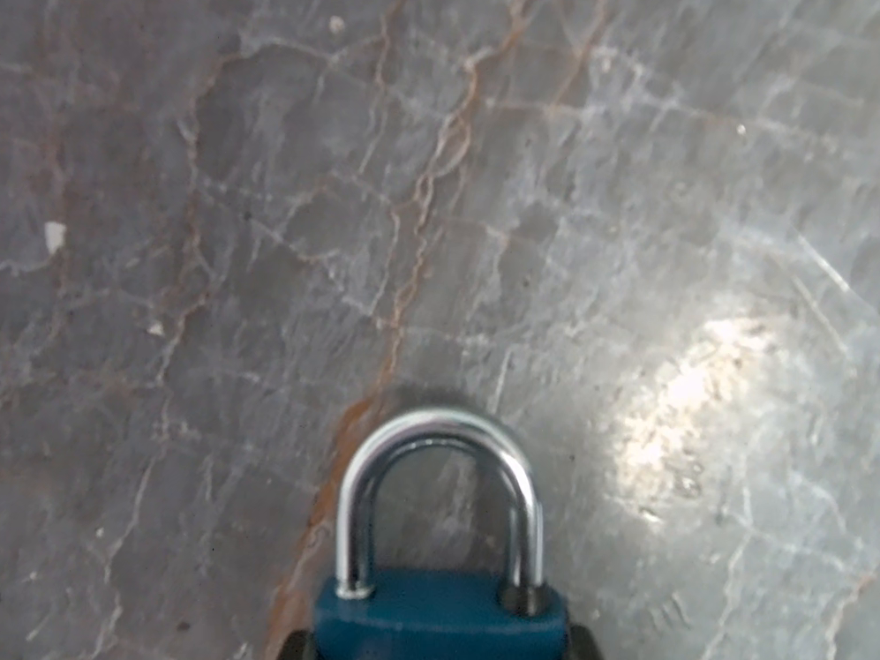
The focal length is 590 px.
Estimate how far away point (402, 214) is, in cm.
9.0
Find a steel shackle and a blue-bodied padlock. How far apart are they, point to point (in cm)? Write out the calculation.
Steel shackle: pixel (440, 425), depth ≈ 8.8 cm
Blue-bodied padlock: pixel (440, 646), depth ≈ 8.4 cm
Gap across the image ≈ 2.9 cm
Depth gap = 8.8 - 8.4 = 0.4 cm
Straight-line distance = sqrt(gap across the image^2 + depth gap^2) = sqrt(2.9^2 + 0.4^2) = 2.9 cm
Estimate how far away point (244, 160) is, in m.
0.091
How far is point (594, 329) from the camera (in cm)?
9.1
